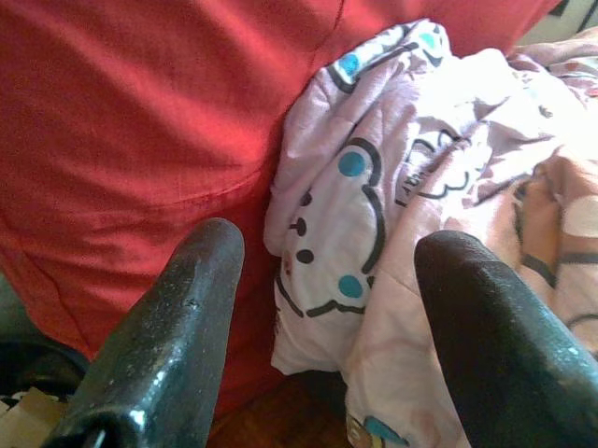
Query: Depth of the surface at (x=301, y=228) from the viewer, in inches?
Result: Around 16.6 inches
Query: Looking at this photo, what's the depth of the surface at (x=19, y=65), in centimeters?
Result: Around 19.3 centimeters
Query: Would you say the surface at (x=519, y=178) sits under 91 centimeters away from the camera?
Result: Yes
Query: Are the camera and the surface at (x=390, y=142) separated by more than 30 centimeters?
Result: Yes
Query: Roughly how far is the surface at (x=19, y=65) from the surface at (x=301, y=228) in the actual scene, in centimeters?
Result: Around 28.5 centimeters
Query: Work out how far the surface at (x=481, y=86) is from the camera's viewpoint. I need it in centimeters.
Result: Around 43.1 centimeters
